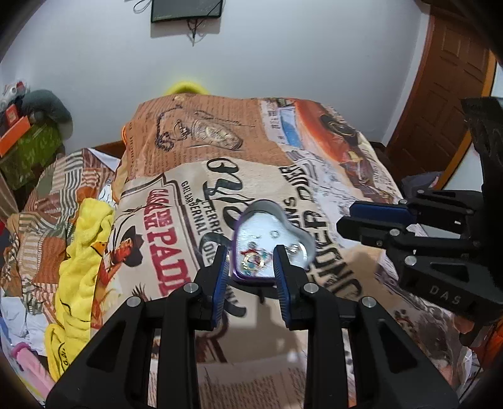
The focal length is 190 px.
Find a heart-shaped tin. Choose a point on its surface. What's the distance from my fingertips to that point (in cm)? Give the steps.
Where the fingertips would meet: pixel (251, 253), depth ≈ 13.1 cm
Heart-shaped tin: pixel (270, 220), depth ≈ 24.2 cm
Ahead = object depth − fingertip depth = 24.2 − 13.1 = 11.1 cm
Right of the fingertips ≈ 2.4 cm
Down from the fingertips ≈ -1.3 cm
Straight-line distance = √(ahead² + right² + down²) = √(11.1² + 2.4² + (-1.3)²) = 11.4 cm
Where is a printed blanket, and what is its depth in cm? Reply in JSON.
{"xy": [329, 176], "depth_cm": 40.8}
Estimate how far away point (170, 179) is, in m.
0.345
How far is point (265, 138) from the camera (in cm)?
53.3
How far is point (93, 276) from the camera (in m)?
0.234
